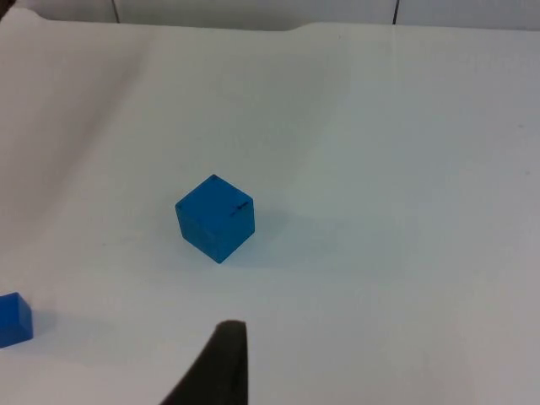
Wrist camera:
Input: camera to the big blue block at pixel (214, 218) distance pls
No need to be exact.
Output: roughly 44 centimeters
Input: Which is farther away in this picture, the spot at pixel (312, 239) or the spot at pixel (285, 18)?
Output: the spot at pixel (285, 18)
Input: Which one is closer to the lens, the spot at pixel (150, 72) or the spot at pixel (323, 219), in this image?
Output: the spot at pixel (323, 219)
